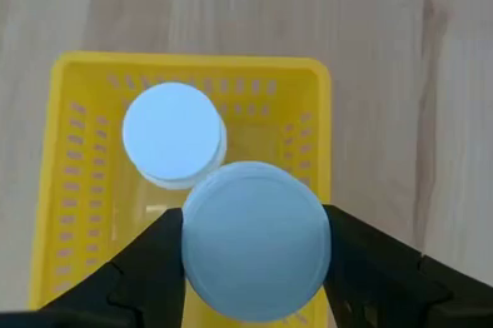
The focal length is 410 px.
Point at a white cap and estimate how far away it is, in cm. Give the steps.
Location: (254, 232)
Edge pixels: (257, 163), (257, 321)
Apparent size = 321 - 163 = 158 px
True size ≈ 3.5 cm
Depth = focal length * true size / apparent size = 410 * 3.5 / 158 = 9.1 cm
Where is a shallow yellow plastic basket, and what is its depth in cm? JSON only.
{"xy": [269, 93], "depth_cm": 18.0}
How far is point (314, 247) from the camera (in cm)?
9.0
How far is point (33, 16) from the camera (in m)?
0.231
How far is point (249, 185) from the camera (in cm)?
9.3
